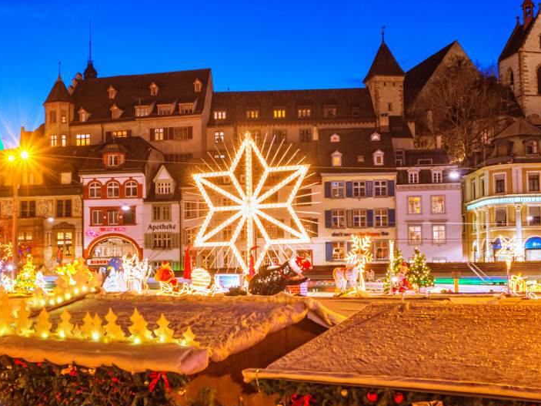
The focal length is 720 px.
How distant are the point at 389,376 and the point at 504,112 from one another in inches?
2940

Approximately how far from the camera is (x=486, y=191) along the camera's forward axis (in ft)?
172

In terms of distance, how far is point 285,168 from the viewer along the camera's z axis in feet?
40.5

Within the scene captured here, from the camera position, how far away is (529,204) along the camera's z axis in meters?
50.9

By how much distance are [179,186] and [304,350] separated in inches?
1879

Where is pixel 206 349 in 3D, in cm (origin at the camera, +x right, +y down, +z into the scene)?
(-58, 132, 642)

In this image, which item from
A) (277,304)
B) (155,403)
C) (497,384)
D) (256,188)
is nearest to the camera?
(497,384)

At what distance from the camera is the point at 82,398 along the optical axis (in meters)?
7.30

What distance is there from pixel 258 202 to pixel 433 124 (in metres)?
61.1

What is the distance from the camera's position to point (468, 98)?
7226 cm

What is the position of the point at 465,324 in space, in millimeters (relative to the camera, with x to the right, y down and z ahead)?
(1824, 1137, 6725)

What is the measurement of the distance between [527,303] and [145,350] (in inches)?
154

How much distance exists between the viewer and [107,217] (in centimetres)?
5302

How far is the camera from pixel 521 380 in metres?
5.10

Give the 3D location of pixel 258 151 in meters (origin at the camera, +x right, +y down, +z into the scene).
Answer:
(-0.20, -0.86, 12.09)

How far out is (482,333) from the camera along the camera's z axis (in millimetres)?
6363

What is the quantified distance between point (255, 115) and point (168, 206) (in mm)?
17140

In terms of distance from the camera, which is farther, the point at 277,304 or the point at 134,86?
the point at 134,86

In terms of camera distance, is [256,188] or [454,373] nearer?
[454,373]

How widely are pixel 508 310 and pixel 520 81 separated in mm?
77609

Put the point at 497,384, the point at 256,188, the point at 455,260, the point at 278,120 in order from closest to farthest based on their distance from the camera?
the point at 497,384, the point at 256,188, the point at 455,260, the point at 278,120

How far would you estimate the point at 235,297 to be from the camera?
8661 millimetres

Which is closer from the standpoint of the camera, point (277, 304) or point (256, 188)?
point (277, 304)
